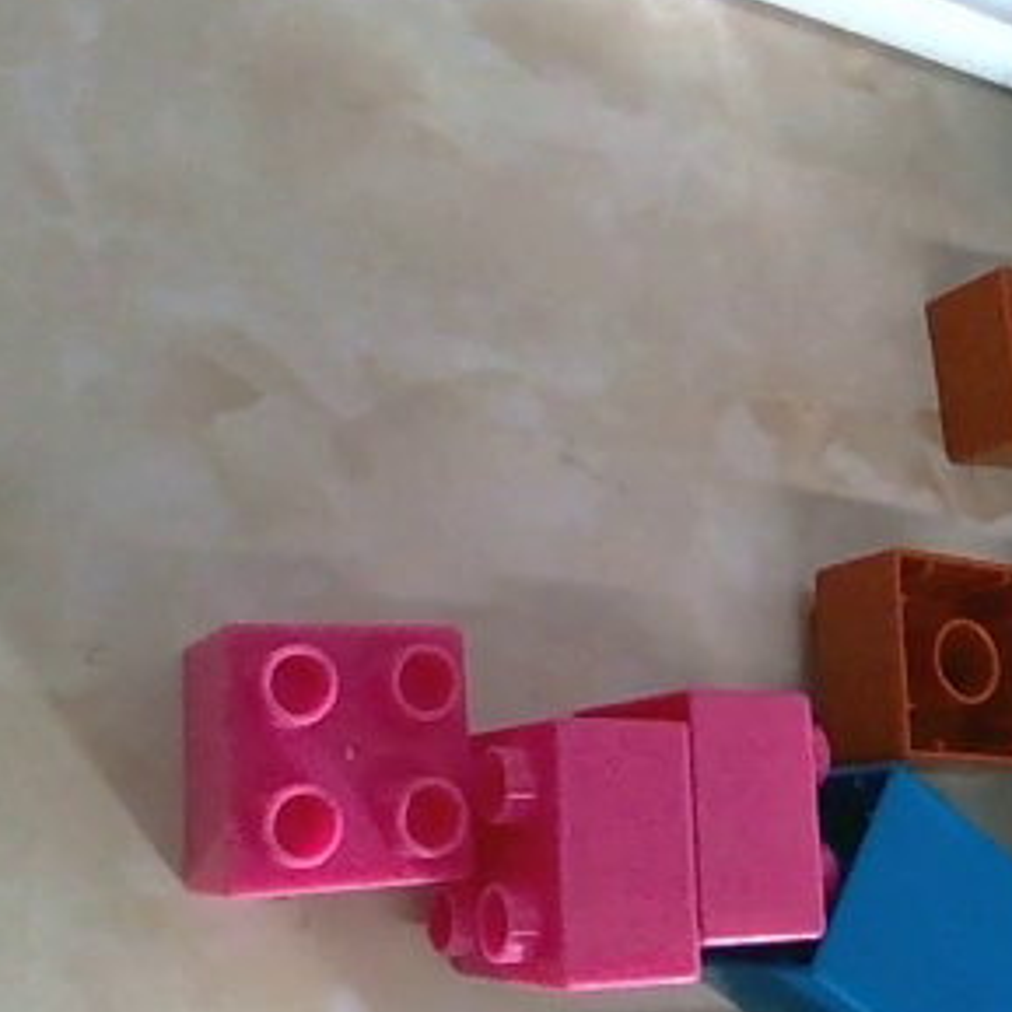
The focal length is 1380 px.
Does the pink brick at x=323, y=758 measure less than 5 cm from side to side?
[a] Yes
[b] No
a
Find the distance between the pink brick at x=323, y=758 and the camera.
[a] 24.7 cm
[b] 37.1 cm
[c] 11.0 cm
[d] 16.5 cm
d
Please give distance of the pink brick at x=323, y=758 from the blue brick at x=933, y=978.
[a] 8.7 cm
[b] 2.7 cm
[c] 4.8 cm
a
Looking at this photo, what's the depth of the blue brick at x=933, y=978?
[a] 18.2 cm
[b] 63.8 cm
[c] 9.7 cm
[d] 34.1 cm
a
